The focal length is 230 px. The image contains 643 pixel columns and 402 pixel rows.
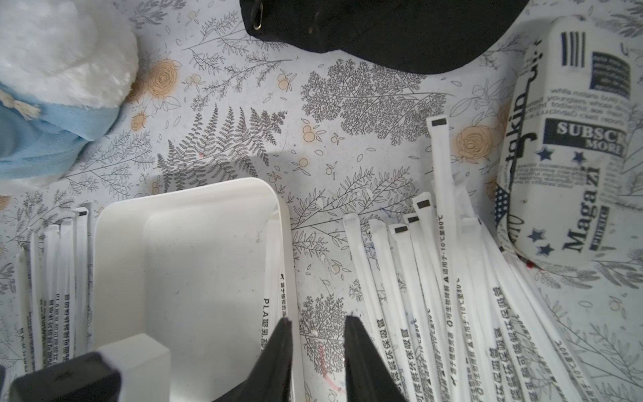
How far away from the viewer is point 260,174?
22.2 cm

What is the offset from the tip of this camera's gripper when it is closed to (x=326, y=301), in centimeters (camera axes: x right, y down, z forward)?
(0.6, 3.0, 10.0)

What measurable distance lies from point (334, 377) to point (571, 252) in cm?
18.7

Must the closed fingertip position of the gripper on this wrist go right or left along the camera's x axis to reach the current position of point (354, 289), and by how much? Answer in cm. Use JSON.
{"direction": "right", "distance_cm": 3.0}

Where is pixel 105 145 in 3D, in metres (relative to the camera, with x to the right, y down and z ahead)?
(-0.257, -0.063, 0.272)

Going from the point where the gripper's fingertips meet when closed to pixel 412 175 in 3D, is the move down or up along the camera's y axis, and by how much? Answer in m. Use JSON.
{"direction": "up", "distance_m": 0.071}

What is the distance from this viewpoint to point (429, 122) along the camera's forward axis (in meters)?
0.17

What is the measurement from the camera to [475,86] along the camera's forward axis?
18.8 centimetres

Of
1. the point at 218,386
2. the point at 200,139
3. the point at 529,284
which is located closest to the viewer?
the point at 529,284

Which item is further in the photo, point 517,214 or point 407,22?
point 407,22

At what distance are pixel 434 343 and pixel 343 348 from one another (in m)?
0.07

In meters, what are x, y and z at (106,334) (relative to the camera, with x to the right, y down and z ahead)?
(-0.192, 0.113, 0.205)

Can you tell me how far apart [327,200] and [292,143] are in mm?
63

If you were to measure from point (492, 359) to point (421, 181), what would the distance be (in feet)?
0.42

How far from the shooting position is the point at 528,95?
0.16 metres

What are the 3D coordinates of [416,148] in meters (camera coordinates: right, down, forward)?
(0.085, -0.042, 0.193)

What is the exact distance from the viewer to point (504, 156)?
0.542 ft

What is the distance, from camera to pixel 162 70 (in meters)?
0.26

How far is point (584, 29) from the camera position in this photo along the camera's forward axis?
144 mm

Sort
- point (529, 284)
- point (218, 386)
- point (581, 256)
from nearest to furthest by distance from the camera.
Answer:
point (581, 256) < point (529, 284) < point (218, 386)

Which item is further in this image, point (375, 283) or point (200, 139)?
point (200, 139)

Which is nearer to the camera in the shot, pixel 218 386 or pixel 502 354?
pixel 502 354

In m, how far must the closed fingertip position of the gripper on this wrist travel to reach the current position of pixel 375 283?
0.11

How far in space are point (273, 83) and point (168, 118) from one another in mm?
129

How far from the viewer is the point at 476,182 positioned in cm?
18.2

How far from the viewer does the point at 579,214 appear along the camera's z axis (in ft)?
0.46

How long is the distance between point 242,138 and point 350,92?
11.5 cm
